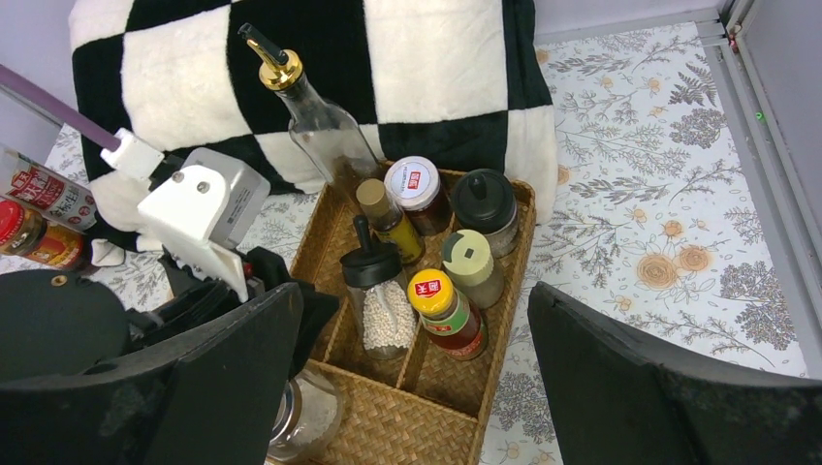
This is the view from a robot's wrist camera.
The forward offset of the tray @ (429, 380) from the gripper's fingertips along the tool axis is 9.4 centimeters.
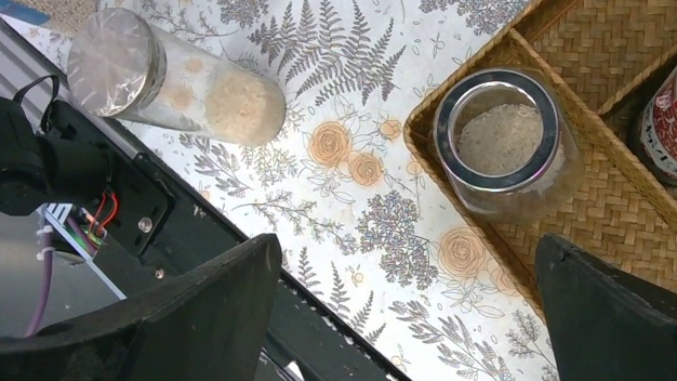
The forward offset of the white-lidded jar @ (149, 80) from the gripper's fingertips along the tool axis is 14.5 centimeters.
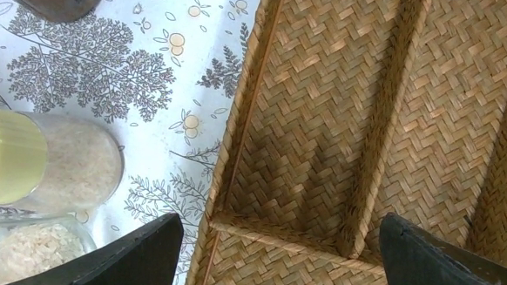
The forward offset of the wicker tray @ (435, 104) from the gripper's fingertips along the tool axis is 11.9 centimeters.
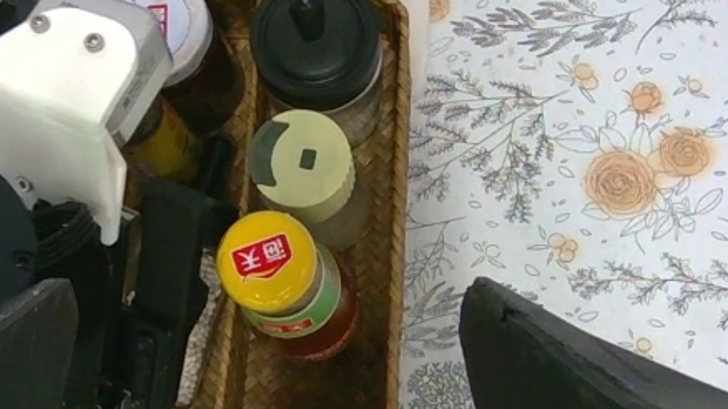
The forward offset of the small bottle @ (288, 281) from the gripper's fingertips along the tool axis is 6.0 centimeters.
